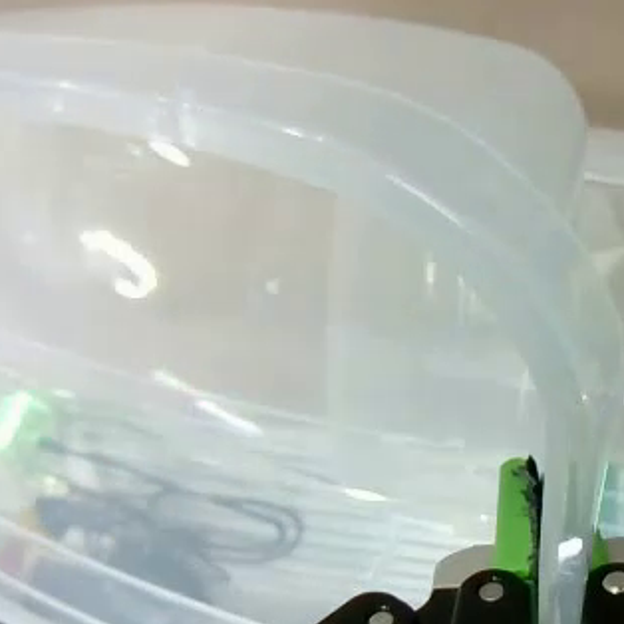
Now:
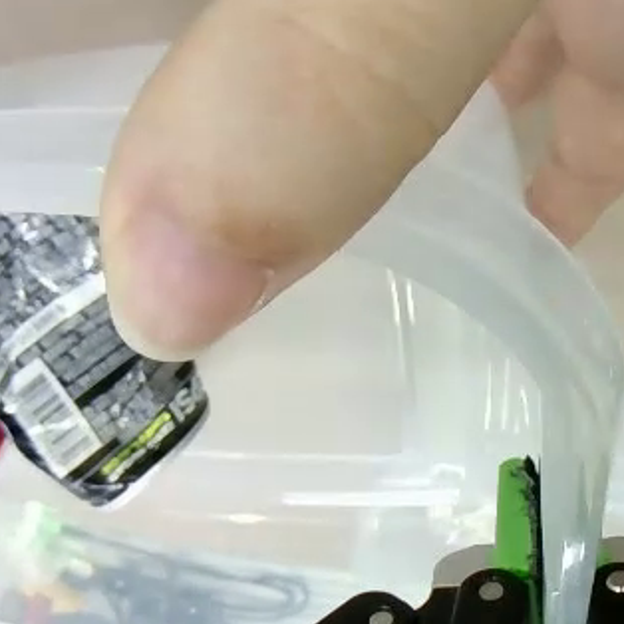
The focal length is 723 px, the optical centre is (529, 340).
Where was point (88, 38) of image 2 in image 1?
out of view
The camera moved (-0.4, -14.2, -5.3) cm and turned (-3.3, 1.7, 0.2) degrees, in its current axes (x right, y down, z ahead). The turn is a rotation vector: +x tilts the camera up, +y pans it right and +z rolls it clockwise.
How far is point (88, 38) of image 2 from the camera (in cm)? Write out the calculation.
Same point in image 1: out of view, so can't triangulate
Depth by eye ≈ 26.3 cm
